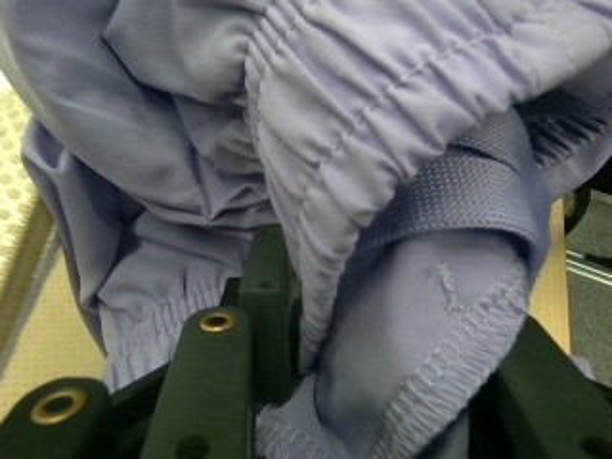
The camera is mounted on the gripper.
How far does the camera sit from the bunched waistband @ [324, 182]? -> The depth is 2.4 inches.
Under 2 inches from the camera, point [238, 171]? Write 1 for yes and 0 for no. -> 0
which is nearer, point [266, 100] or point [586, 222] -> Should be point [266, 100].
